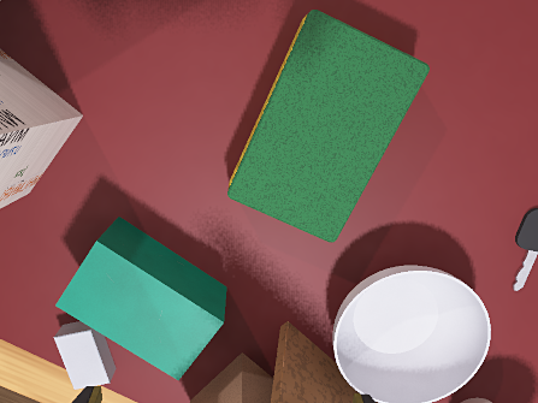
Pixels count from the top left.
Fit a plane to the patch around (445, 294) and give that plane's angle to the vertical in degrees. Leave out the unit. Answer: 43
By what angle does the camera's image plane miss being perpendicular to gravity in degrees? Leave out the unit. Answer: 14
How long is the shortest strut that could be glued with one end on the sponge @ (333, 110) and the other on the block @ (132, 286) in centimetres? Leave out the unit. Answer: 5.3
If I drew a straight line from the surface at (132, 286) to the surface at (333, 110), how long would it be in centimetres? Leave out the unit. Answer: 13.5
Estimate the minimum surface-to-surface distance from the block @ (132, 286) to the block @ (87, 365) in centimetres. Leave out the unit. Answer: 2.1
